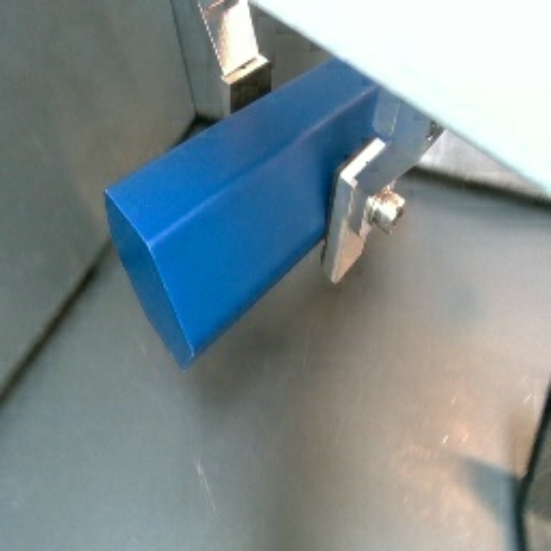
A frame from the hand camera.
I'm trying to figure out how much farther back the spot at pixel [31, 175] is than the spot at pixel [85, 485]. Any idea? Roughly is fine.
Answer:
34 millimeters
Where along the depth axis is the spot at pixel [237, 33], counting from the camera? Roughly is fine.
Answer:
148 millimeters
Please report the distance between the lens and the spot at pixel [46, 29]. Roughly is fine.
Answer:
179 millimeters
